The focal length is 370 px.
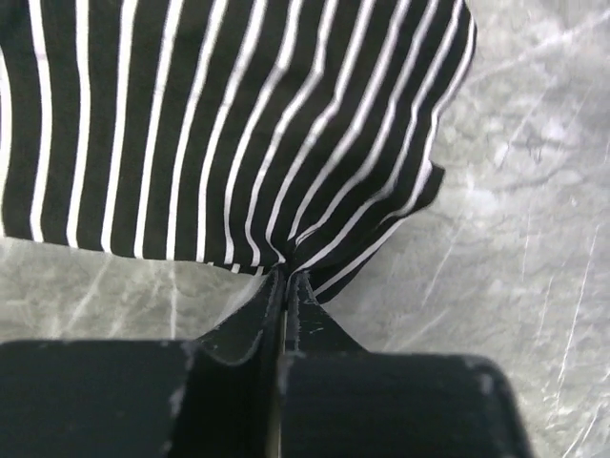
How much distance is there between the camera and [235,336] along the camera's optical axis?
81 millimetres

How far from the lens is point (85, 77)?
4.77 inches

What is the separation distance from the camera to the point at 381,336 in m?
0.17

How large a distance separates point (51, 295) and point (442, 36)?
17.7 centimetres

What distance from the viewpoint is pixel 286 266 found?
14.5 cm

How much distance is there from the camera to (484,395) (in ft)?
0.10

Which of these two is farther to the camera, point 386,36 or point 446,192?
point 446,192

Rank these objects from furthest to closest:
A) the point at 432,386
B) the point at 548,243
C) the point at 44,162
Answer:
the point at 548,243, the point at 44,162, the point at 432,386

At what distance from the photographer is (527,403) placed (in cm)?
20.7

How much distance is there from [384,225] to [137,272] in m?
0.10

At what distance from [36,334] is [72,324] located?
0.041ft

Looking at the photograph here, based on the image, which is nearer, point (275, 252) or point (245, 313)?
point (245, 313)

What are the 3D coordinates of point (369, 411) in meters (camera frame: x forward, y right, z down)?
(0.030, 0.005, 0.015)

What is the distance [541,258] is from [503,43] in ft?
0.34

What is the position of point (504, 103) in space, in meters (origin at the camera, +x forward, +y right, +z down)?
(0.162, 0.088, -0.056)

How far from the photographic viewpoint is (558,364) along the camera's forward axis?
20.6 cm

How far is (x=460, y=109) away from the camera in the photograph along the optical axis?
0.16 meters

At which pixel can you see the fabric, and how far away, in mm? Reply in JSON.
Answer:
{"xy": [230, 134], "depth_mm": 135}
